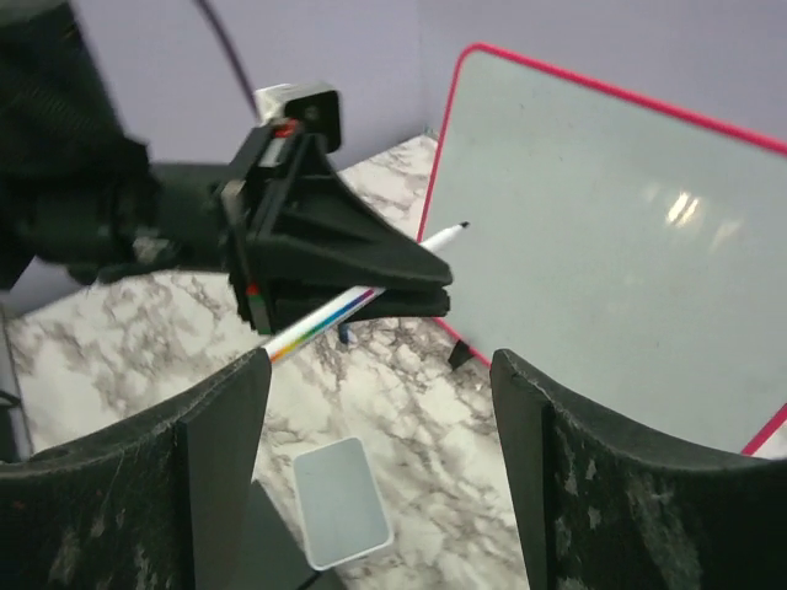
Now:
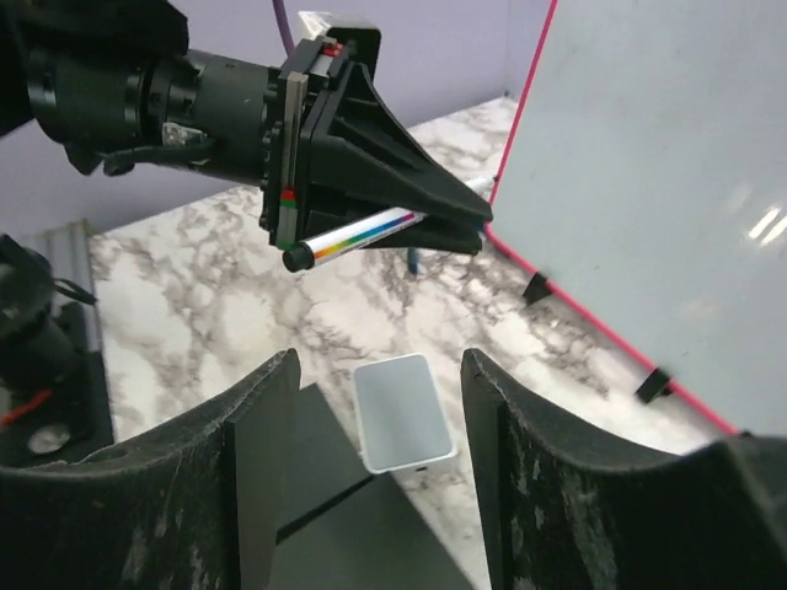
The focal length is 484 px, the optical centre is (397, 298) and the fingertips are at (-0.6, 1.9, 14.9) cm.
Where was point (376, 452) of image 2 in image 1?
[319, 547]
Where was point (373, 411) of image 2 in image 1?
[314, 501]
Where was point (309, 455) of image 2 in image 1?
[254, 557]
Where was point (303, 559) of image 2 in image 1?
out of view
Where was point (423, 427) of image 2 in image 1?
[362, 514]
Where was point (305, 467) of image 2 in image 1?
[251, 571]
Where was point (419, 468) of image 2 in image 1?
[361, 558]
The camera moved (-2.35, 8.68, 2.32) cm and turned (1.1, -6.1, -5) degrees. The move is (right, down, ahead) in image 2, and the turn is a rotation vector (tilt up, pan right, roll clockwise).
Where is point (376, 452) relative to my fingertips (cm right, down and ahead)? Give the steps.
Same point in image 1: (319, 547)
Lens distortion: small
Without the rotation = (319, 547) rotated by (-1.1, 6.1, 5) degrees = (349, 550)
Disparity in y = 550 - 452 = 98 px
Pixels from centre = 550 - 298 = 252 px
Depth = (focal length * move down - pixels from centre * move ahead) / disparity = (484 * 8.68 - 252 * 2.32) / 98 = (4201.12 - 584.64) / 98 = 3616.48 / 98 = 36.9 cm
Right of the camera = (x - centre x) * depth / focal length = (376 - 397) * 36.9 / 484 = -1.6 cm
Down from the camera = (y - centre y) * depth / focal length = (452 - 298) * 36.9 / 484 = 11.7 cm
From the fingertips = (right, down, depth) - fingertips = (-1.6, 11.7, 36.9) - (-0.6, 1.9, 14.9) = (-1.0, 9.8, 22.0) cm
Between the fingers? no
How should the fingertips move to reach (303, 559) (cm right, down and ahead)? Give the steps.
Same point in image 1: out of view, so can't triangulate
Depth: about 31.0 cm
Right of the camera: about -6.1 cm
Down from the camera: about 16.9 cm
From the fingertips = (right, down, depth) - fingertips = (-6.1, 16.9, 31.0) - (-0.6, 1.9, 14.9) = (-5.5, 15.0, 16.1) cm
Between the fingers? no
